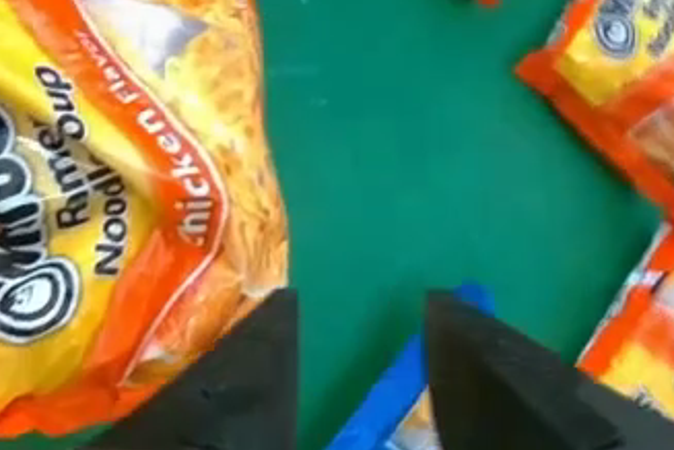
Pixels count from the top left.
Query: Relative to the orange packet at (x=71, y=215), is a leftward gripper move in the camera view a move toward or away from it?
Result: toward
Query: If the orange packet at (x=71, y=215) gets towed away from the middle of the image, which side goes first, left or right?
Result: left
